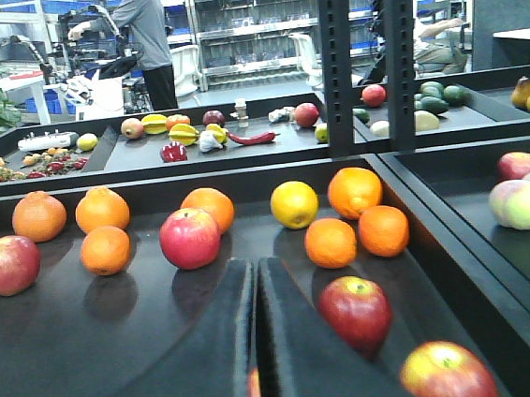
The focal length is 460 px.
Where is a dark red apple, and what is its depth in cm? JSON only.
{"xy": [354, 305], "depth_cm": 47.5}
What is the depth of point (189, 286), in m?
0.687
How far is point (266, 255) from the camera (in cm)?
75.0
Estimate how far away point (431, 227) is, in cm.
62.1
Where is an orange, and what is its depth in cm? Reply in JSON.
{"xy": [38, 214], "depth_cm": 88.6}
